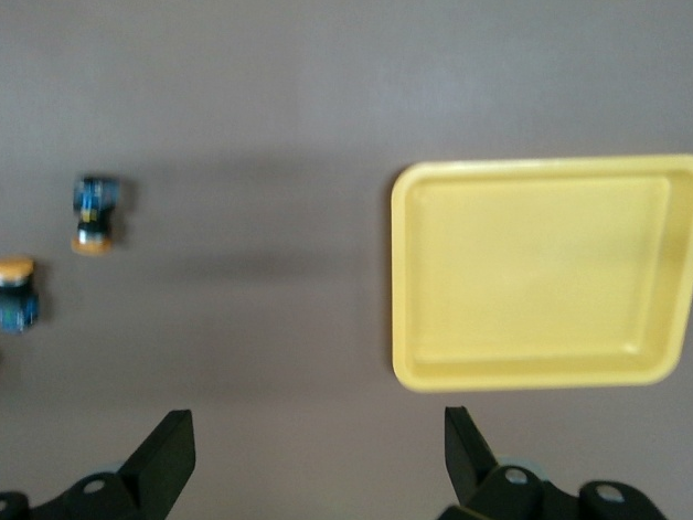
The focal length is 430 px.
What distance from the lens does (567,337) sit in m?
0.512

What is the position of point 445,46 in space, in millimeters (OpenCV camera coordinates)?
(98, -213, 423)

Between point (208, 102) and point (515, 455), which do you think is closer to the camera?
point (208, 102)

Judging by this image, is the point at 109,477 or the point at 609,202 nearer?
the point at 109,477

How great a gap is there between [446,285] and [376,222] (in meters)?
0.111

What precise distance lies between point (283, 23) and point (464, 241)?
11.59 inches

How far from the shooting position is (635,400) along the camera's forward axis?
1.753 ft

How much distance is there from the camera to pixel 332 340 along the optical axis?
0.516 metres

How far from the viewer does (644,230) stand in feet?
1.551

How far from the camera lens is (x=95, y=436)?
562 millimetres

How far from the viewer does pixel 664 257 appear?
477mm

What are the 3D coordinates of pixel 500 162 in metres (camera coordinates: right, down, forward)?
(0.157, -0.099, 0.435)

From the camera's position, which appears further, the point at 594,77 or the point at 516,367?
the point at 516,367

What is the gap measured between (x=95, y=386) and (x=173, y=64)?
15.88 inches

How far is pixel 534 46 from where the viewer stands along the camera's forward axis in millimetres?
422

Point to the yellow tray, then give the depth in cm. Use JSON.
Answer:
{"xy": [544, 275], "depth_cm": 48.9}

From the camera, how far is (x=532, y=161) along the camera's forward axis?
0.434 meters

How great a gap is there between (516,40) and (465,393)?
1.324 feet
